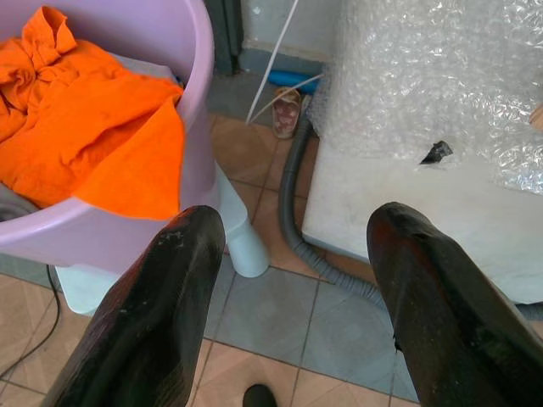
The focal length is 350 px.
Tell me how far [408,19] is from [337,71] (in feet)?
0.287

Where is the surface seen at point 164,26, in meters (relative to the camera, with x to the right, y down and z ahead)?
(-0.118, -0.187, 0.365)

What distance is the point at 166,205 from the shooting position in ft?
0.763

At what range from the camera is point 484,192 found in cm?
38.2

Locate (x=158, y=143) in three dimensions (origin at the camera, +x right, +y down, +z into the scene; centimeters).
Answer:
(-7.6, -3.8, 22.6)

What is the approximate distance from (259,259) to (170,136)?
21.90 inches

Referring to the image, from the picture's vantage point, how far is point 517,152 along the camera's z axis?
10.86 inches

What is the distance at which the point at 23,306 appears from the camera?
79.7cm

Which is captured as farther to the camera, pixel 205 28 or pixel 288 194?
pixel 288 194

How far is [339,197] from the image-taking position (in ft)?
1.766

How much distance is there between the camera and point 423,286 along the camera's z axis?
6.8 cm

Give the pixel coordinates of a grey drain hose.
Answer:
(293,221)

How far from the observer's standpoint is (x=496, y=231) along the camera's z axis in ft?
1.488

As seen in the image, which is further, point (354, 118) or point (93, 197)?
point (354, 118)

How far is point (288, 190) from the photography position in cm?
87.5

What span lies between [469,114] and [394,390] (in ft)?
2.167

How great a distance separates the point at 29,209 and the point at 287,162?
665mm

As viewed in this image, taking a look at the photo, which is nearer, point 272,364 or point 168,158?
point 168,158
